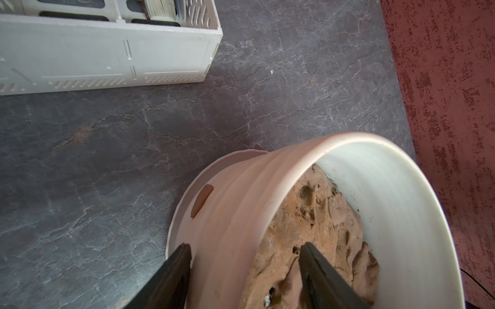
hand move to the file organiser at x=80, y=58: Left 0.138 m, up 0.089 m, forward 0.100 m.
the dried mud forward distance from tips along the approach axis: 0.052 m.
